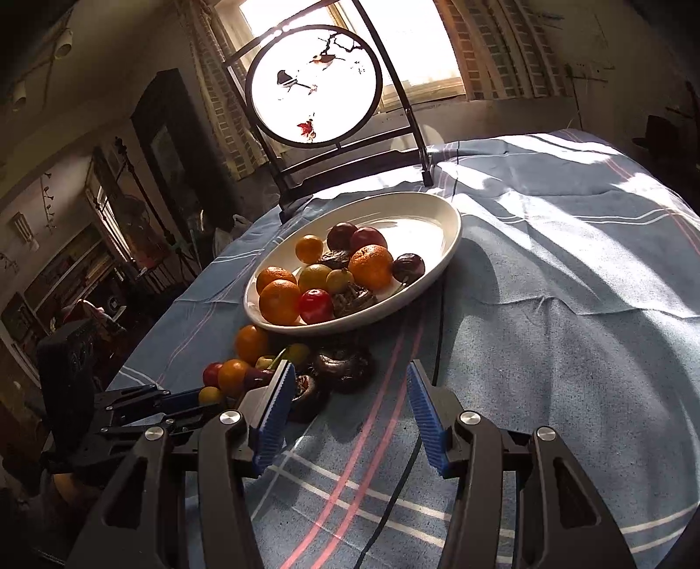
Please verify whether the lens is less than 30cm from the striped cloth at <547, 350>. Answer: yes
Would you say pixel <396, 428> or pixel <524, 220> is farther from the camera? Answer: pixel <524, 220>
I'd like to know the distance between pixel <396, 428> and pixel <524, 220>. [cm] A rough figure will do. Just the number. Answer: 26
